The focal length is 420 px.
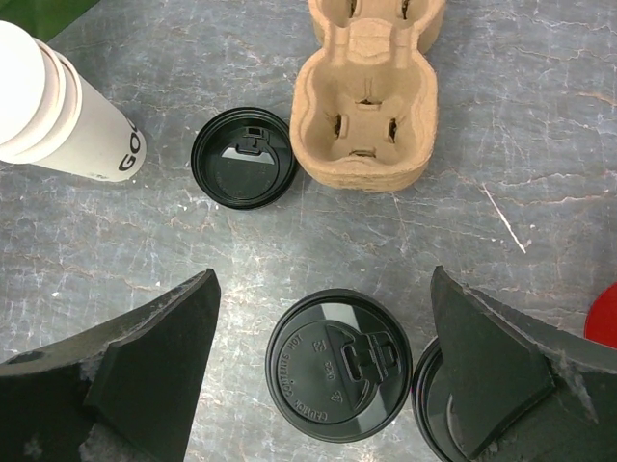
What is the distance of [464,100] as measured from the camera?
37.1cm

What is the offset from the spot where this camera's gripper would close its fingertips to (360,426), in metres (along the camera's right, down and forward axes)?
(0.024, 0.095, 0.087)

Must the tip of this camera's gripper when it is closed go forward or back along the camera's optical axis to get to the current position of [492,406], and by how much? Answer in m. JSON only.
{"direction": "back", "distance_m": 0.057}

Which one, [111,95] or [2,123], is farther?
[111,95]

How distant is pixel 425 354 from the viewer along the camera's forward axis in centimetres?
24.5

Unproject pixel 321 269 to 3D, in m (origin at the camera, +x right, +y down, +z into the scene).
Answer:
(0.012, 0.035, 0.371)

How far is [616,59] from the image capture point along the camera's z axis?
35.4 cm

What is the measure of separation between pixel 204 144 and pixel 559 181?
31.2 centimetres

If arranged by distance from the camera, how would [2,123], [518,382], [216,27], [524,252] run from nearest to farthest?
[518,382], [2,123], [524,252], [216,27]

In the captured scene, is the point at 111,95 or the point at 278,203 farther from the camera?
the point at 111,95

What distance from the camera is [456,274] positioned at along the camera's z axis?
352 millimetres

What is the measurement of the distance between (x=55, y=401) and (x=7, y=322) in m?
0.44

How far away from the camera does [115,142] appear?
0.36 metres

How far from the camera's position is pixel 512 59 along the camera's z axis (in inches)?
14.53

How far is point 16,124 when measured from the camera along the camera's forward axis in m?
0.27

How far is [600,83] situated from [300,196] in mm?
285

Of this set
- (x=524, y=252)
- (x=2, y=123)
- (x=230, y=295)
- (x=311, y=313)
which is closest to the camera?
(x=311, y=313)

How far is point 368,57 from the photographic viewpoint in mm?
307

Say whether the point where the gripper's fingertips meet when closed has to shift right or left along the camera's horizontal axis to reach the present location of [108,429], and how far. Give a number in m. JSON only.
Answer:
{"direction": "left", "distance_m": 0.042}

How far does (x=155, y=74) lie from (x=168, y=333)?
0.39 m

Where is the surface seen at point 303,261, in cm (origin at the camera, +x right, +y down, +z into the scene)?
(-0.4, 2.7, 37.5)

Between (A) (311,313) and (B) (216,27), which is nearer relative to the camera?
(A) (311,313)

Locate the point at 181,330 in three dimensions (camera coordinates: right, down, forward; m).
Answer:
(-0.034, 0.027, 0.113)

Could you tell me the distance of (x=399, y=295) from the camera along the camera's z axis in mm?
357

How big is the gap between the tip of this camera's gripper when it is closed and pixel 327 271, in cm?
22.2

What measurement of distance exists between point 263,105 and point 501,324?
35.3cm

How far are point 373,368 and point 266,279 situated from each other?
164 mm
